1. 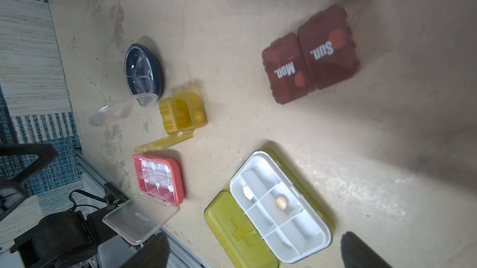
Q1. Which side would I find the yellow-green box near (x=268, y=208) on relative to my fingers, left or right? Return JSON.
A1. {"answer": "right"}

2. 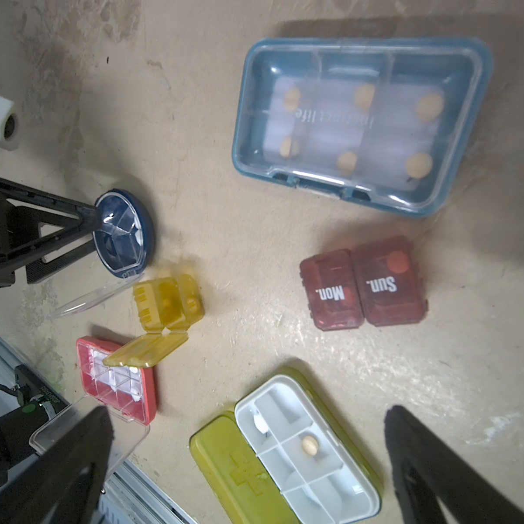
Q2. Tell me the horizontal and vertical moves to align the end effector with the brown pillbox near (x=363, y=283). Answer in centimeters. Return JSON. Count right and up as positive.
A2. {"right_cm": 5.7, "up_cm": 1.0}

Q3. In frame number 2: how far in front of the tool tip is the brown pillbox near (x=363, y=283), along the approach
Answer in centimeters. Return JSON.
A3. {"answer_cm": 6.7}

